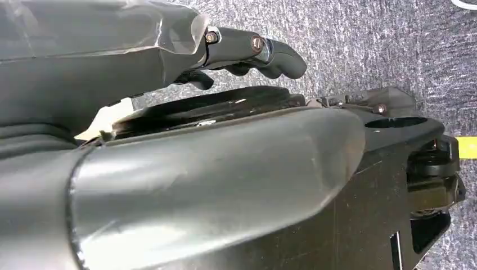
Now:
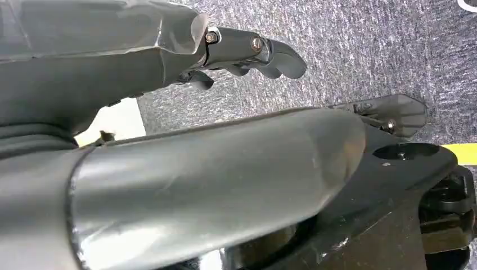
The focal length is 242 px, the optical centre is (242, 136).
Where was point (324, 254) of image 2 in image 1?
hidden
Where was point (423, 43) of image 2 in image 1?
[415, 38]
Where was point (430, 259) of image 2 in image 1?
[414, 221]
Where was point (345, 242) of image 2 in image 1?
hidden
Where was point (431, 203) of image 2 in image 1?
[417, 168]
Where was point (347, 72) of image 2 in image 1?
[341, 64]
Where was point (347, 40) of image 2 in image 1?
[343, 32]
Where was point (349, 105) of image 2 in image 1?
[341, 96]
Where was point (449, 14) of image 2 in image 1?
[441, 10]
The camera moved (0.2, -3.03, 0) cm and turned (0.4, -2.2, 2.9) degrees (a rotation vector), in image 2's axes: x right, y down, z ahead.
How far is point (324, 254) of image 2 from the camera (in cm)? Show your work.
In image 1: hidden, so can't triangulate
Estimated depth ≈ 10.8 cm
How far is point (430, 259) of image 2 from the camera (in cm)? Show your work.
In image 1: (414, 221)
Lens distortion: small
Without the rotation = (414, 221) rotated by (-0.4, 2.2, -2.9) degrees = (433, 216)
Parallax in y = 216 − 259 = -43 px
Pixels from centre = 216 − 136 = 80 px
Depth = (focal length × move down − pixels from centre × move ahead) ÷ parallax = (242 × (-3.03) − 80 × 0) ÷ (-43) = (-733.26 − 0) ÷ (-43) = -733.26 ÷ (-43) = 17.1 cm
